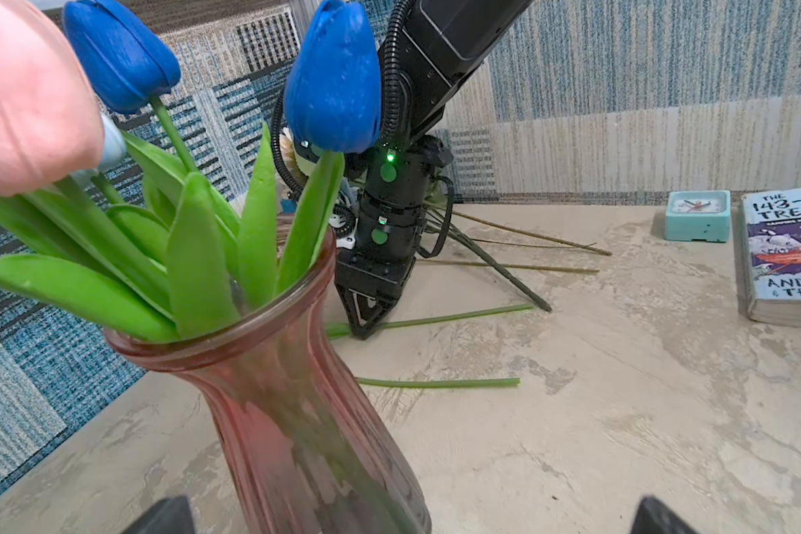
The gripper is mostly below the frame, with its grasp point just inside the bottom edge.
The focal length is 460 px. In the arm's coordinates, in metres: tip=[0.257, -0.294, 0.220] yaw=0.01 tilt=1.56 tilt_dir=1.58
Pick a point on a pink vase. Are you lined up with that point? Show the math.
Pink vase: pixel (330, 494)
Spot straight below the gripper: below the picture
Gap right in the picture ≈ -0.061 m
Gap up in the picture ≈ 0.089 m
Picture right, in the arm's axes = (cos(yaw), sin(yaw)) = (cos(0.01), sin(0.01)) = (1.000, 0.010)
Picture up, in the arm's axes = (-sin(yaw), cos(yaw)) = (-0.010, 1.000)
Move = gap right × picture right + gap up × picture up = -0.061 × (1.000, 0.010) + 0.089 × (-0.010, 1.000) = (-0.062, 0.088) m
Goal = tip + move = (0.257, -0.294) + (-0.062, 0.088) = (0.195, -0.206) m
Distance to move = √((-0.062)² + 0.088²) = 0.108 m
Lined up (within 0.02 m)? 0.108 ≥ 0.02, so no
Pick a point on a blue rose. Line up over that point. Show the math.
Blue rose: pixel (130, 64)
Spot straight below the gripper: below the picture
Gap right in the picture ≈ -0.086 m
Gap up in the picture ≈ 0.135 m
Picture right, in the arm's axes = (cos(yaw), sin(yaw)) = (cos(0.01), sin(0.01)) = (1.000, 0.010)
Picture up, in the arm's axes = (-sin(yaw), cos(yaw)) = (-0.010, 1.000)
Move = gap right × picture right + gap up × picture up = -0.086 × (1.000, 0.010) + 0.135 × (-0.010, 1.000) = (-0.087, 0.134) m
Goal = tip + move = (0.257, -0.294) + (-0.087, 0.134) = (0.170, -0.160) m
Distance to move = √((-0.087)² + 0.134²) = 0.160 m
Lined up before moving (within 0.02 m)? 0.160 ≥ 0.02, so no
